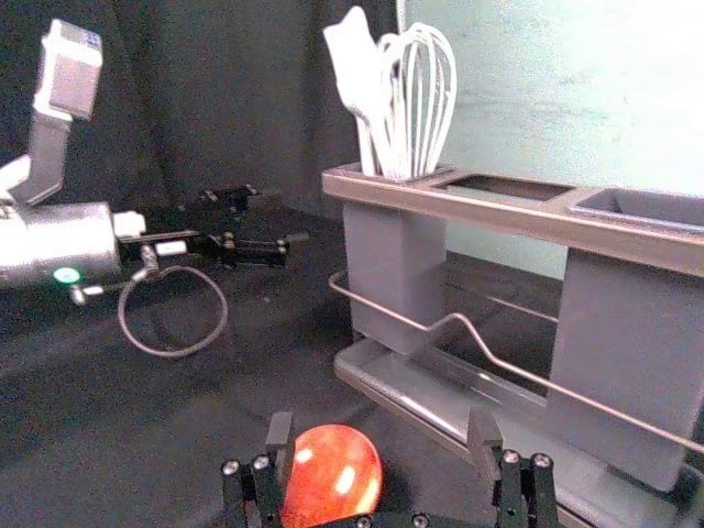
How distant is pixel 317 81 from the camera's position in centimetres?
82.8

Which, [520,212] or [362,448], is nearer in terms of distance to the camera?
[520,212]

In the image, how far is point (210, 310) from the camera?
0.451 m

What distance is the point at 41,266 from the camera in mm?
302

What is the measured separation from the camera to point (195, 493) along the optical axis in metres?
0.259

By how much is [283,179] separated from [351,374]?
2.014 ft

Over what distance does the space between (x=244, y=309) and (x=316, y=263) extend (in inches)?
5.48

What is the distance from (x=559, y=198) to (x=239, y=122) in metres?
0.704

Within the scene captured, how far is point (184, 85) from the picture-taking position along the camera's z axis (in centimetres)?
72.8

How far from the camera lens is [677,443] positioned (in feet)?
0.587

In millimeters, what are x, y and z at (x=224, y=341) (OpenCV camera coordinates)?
(-117, 71, 399)

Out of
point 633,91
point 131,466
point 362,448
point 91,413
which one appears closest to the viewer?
point 362,448

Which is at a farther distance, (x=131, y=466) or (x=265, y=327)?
(x=265, y=327)

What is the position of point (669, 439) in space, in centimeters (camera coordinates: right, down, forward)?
(13.4, 7.4, 18.1)

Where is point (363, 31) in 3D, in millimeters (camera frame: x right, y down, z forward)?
(7, -144, 266)

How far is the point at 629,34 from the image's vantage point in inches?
23.59

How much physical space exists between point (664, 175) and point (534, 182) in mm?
532

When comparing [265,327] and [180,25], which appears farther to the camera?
[180,25]

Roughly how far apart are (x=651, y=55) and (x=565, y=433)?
0.605 metres

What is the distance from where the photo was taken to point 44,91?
24.8cm

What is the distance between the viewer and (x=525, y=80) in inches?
28.19

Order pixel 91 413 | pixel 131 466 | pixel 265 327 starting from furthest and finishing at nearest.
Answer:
pixel 265 327
pixel 91 413
pixel 131 466

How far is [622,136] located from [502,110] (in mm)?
199
